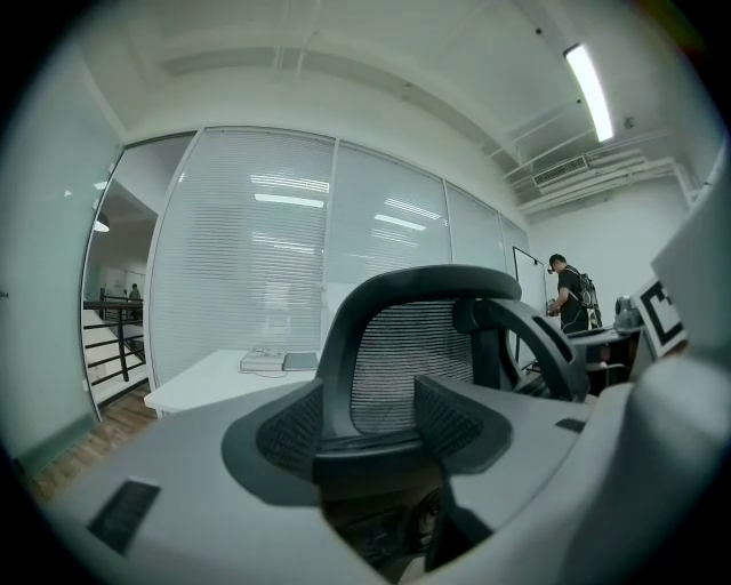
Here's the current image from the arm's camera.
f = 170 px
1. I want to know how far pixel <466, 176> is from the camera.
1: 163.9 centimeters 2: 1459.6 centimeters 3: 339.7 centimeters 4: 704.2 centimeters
1
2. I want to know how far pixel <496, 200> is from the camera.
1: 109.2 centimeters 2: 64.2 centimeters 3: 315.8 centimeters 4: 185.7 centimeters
4
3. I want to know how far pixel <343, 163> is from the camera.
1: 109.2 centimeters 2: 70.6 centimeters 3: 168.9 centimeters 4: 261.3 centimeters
1
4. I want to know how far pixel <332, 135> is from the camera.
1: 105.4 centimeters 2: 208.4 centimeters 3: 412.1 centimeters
1
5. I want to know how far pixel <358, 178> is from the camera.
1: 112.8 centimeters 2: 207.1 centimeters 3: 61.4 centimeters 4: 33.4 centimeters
1
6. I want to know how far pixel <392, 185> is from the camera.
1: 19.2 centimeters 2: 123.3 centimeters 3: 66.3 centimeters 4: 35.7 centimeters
2
